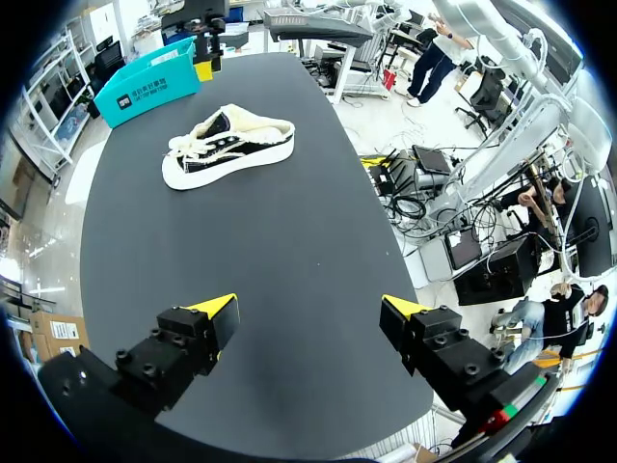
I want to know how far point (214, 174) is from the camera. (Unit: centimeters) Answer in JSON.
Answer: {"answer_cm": 32.4}
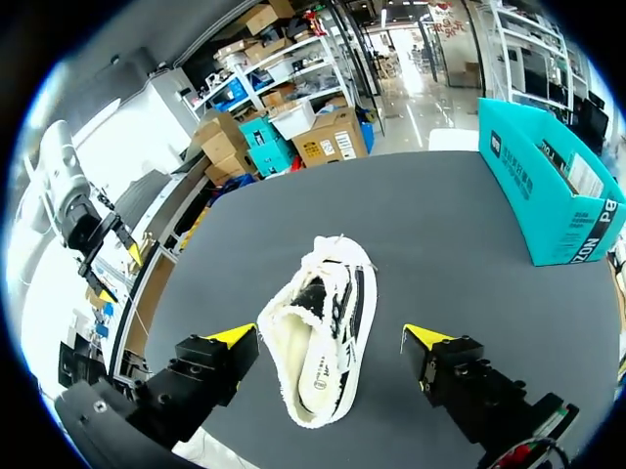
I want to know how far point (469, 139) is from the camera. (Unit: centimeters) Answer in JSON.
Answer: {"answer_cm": 65.0}
